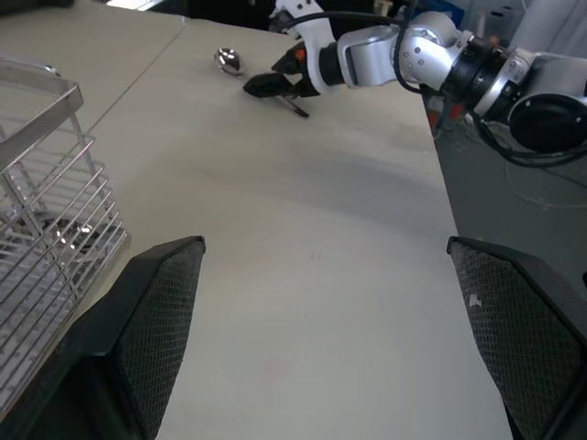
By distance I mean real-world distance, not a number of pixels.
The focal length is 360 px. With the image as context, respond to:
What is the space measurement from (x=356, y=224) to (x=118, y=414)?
0.290m

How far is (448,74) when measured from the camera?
33.8 centimetres

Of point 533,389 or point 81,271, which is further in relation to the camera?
point 81,271

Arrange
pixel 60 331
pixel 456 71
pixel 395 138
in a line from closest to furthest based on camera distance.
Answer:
1. pixel 60 331
2. pixel 456 71
3. pixel 395 138

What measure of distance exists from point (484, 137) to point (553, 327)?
1.132ft

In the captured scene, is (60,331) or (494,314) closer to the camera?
(494,314)

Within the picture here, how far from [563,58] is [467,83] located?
0.259 ft

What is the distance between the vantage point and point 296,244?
0.307 meters

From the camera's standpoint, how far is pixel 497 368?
79 mm

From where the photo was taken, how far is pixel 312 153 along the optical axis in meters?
0.403

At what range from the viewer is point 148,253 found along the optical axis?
8.1cm

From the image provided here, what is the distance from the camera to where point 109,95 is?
1.408 feet

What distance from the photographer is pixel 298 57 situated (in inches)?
16.21

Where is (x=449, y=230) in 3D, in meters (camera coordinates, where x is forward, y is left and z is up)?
(0.343, -0.149, -0.008)

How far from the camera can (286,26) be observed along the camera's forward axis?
392 millimetres

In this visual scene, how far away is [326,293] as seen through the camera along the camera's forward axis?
27.6 centimetres

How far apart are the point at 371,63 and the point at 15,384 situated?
0.384 m

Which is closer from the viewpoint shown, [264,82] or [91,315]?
[91,315]

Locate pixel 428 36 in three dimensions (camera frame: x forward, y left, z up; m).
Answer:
(0.329, -0.124, 0.172)

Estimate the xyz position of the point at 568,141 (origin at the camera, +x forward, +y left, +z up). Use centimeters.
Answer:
(30.3, -23.4, 6.9)

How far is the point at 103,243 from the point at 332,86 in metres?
0.298

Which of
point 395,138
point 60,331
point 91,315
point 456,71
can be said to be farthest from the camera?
point 395,138

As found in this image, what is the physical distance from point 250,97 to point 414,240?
284 mm
